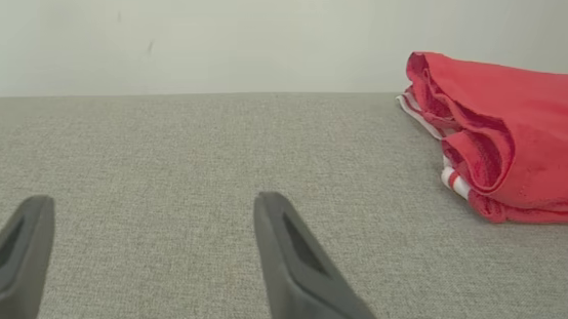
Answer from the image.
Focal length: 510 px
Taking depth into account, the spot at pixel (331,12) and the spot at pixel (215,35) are 5.0 inches apart.
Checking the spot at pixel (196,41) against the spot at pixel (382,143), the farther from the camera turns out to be the spot at pixel (196,41).
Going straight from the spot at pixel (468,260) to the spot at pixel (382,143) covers 4.6 inches.
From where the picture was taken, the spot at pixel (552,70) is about 24.2 inches away.
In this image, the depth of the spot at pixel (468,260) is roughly 10.1 inches.
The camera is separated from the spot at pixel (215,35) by 22.6 inches.
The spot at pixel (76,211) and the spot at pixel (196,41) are 13.9 inches apart.
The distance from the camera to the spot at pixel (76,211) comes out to 10.3 inches.
